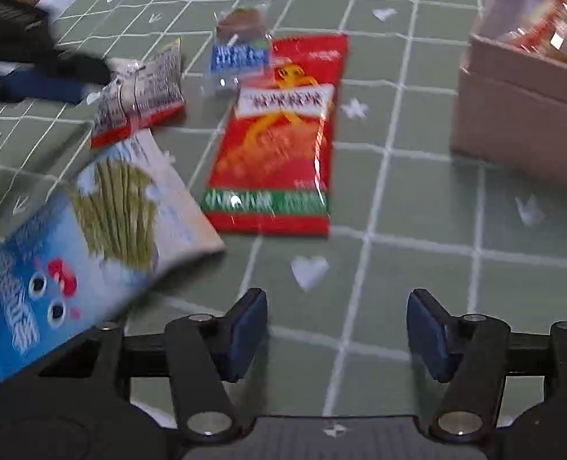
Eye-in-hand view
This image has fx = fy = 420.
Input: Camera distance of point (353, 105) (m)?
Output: Approximately 0.228 m.
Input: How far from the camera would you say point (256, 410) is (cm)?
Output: Approximately 15.8 cm.
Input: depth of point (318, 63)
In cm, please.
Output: Approximately 23.8 cm.
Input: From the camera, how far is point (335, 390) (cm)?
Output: Approximately 15.6 cm.
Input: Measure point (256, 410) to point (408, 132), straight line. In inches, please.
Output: Approximately 6.1 in.
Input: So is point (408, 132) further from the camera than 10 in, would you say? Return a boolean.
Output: False
